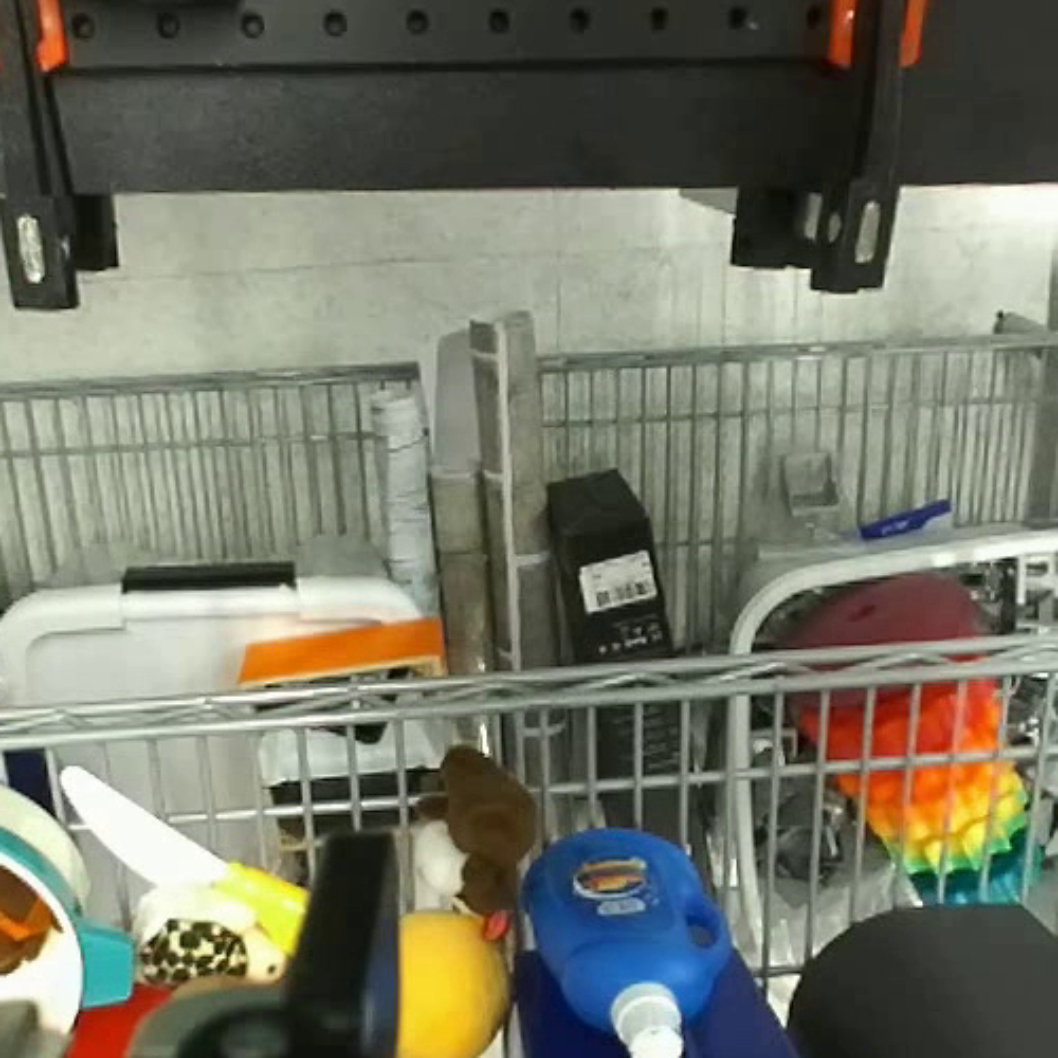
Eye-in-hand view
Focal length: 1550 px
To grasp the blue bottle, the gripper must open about 2.8 in.
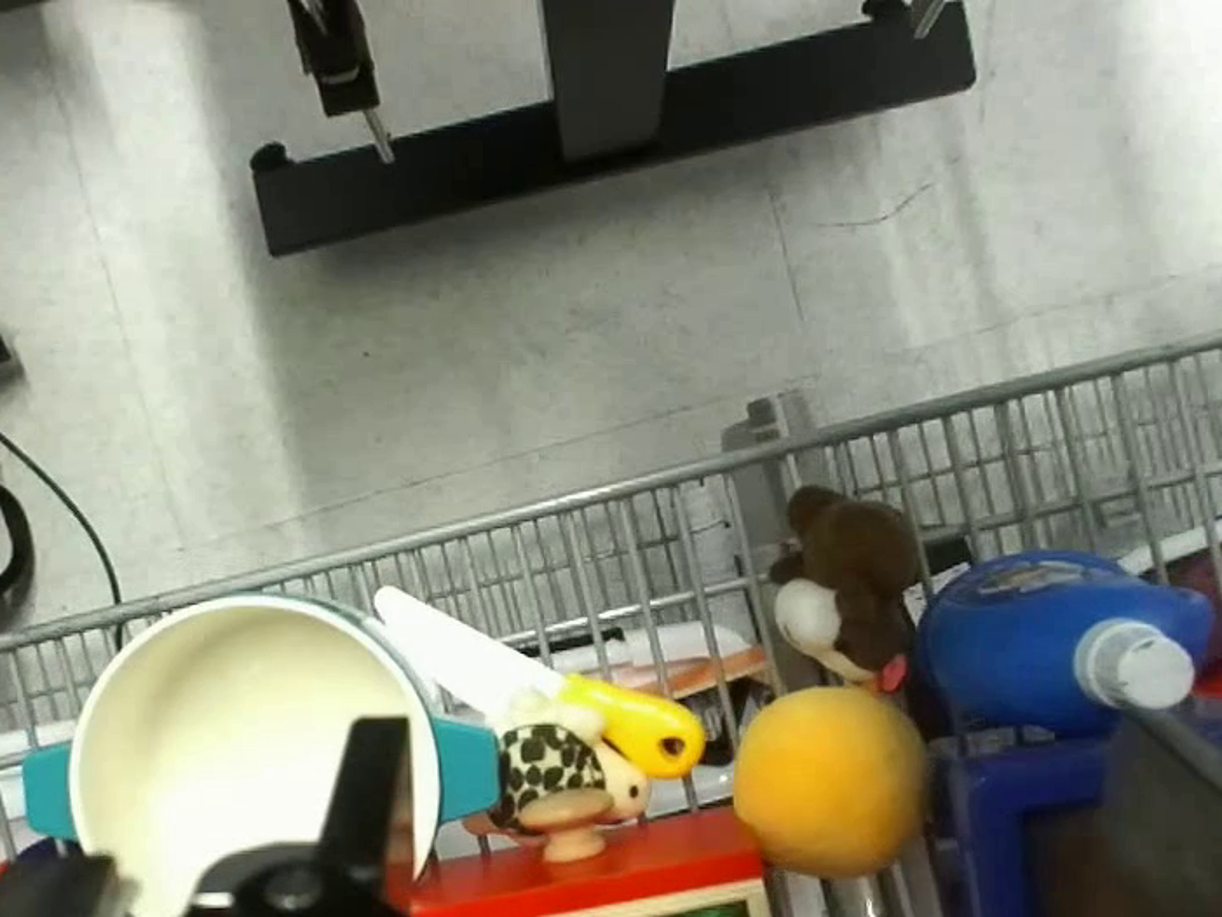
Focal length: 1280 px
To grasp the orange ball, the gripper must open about 2.4 in.
